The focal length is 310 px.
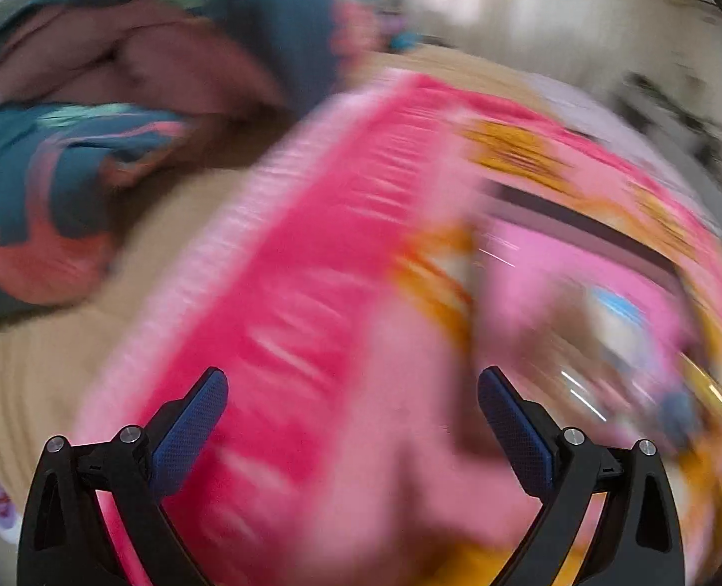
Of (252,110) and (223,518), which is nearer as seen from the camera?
(223,518)

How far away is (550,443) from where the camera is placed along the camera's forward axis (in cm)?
6.4

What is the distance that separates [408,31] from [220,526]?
4.570ft

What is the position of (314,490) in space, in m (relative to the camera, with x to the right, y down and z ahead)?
(-0.023, 0.100, 0.131)

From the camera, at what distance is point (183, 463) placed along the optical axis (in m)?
0.07

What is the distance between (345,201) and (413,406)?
18.9 centimetres

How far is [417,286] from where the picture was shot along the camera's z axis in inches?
8.65

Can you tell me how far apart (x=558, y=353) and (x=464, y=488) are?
106mm

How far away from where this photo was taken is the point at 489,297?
21.6 centimetres

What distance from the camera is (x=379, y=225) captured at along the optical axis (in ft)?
0.84

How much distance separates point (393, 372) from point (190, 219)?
240mm

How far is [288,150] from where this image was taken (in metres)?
0.29

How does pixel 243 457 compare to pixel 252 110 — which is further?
pixel 252 110

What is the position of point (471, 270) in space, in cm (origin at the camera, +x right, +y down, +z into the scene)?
(8.7, -1.7, 23.2)

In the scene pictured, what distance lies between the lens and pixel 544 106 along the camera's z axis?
0.66 metres

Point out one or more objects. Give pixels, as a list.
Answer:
- tan mat (52, 359)

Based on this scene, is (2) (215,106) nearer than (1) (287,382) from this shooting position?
No

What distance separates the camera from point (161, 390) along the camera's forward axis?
14.7 cm
